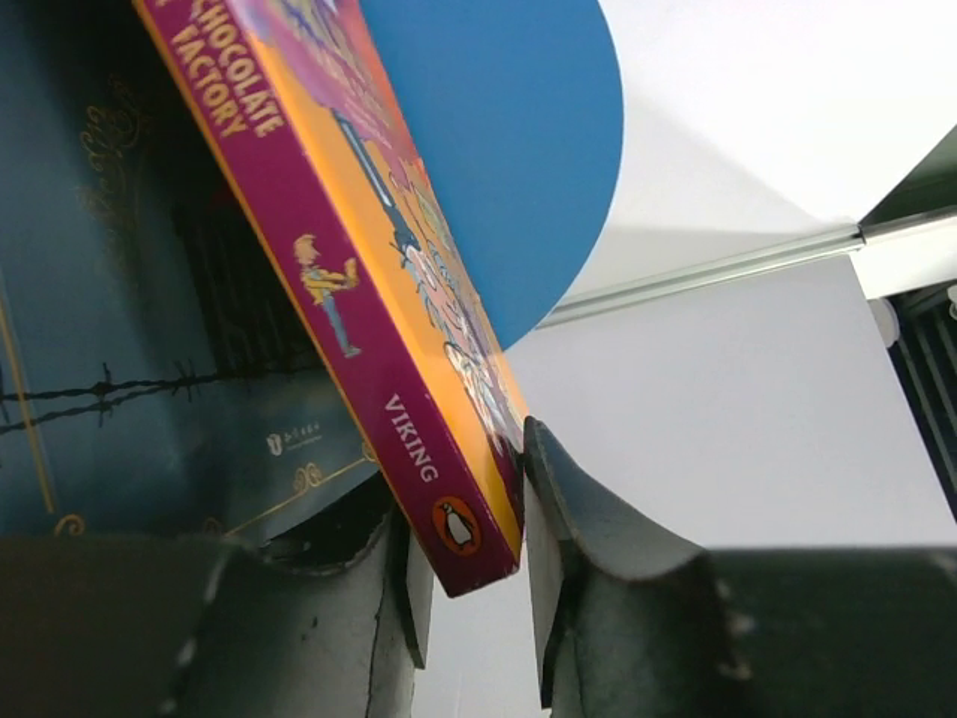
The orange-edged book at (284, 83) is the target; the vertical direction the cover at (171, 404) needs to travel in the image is up.
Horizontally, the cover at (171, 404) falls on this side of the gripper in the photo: left
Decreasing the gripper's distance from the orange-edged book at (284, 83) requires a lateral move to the left.
